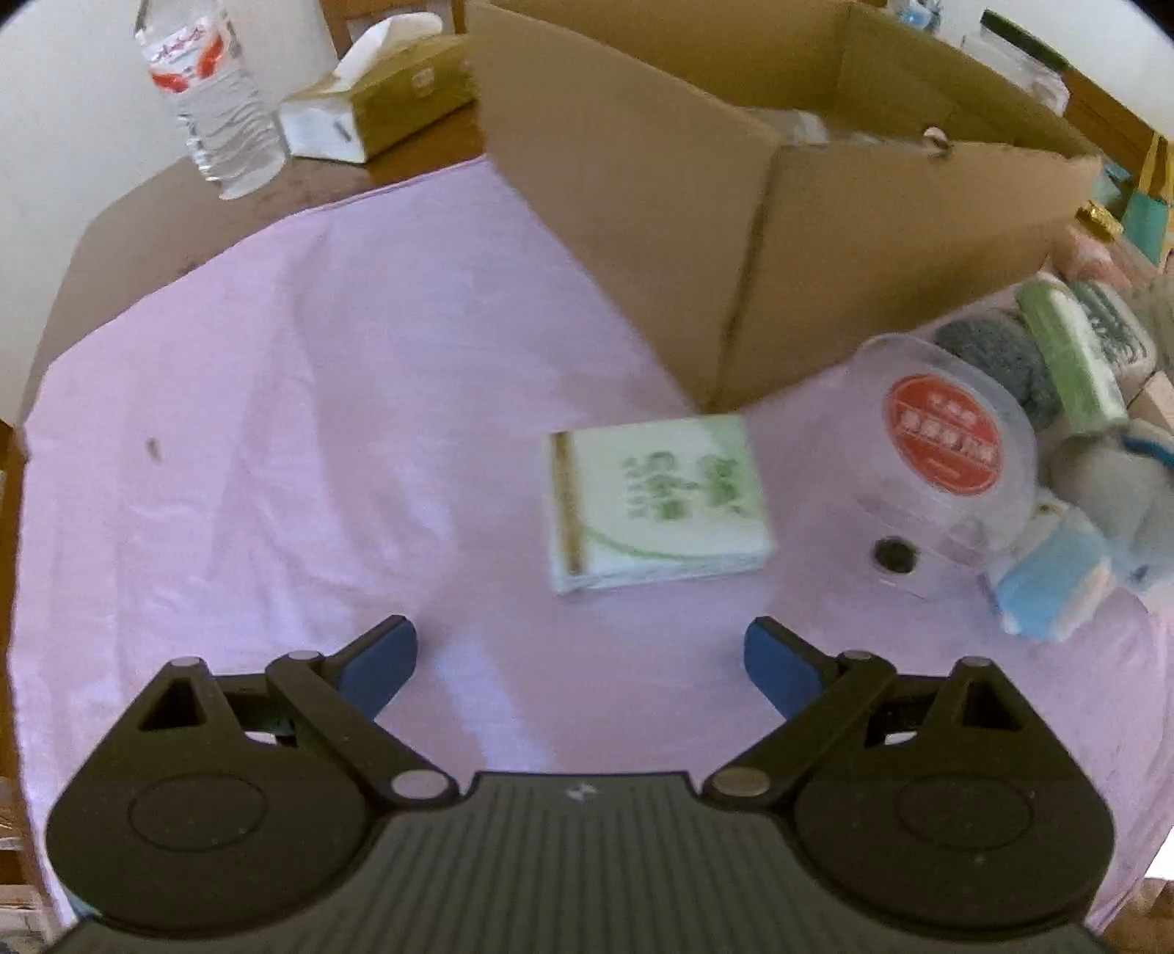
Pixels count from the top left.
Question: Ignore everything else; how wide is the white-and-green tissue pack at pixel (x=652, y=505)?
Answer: About 62 mm.

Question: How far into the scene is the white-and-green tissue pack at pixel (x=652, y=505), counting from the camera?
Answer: About 153 mm.

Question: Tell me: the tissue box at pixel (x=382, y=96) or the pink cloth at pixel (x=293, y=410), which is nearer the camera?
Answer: The pink cloth.

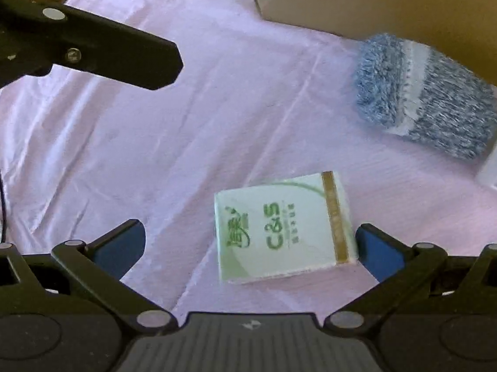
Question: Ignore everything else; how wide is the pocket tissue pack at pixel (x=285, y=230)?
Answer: About 62 mm.

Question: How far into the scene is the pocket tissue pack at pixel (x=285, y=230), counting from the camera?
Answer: About 143 mm.

